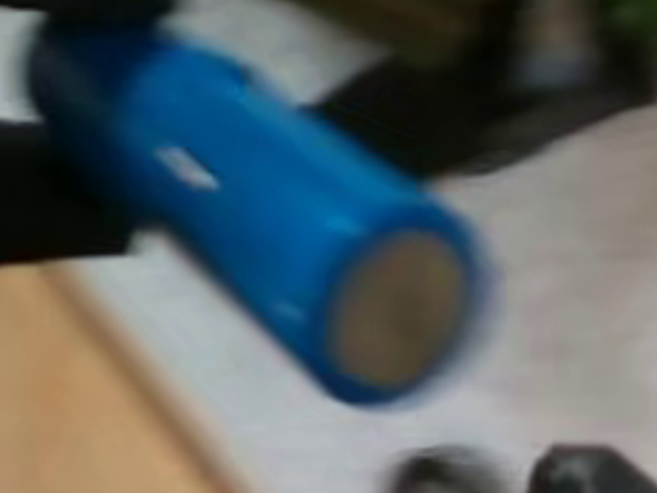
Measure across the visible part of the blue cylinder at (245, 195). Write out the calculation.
Actual size ≈ 1.6 cm
Edges: (194, 254), (314, 118)
Size in the image = sqrt((314 - 194)^2 + (254 - 118)^2) = 181 px
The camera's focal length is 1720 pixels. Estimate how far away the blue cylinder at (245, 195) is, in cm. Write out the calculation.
Distance = focal length * actual size / size in the image = 1720 * 1.6 / 181 = 15.2 cm
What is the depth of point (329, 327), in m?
0.14
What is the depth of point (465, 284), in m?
0.15
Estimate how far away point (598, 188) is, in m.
0.35
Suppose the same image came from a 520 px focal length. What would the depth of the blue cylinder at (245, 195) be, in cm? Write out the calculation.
Distance = focal length * actual size / size in the image = 520 * 1.6 / 181 = 4.6 cm
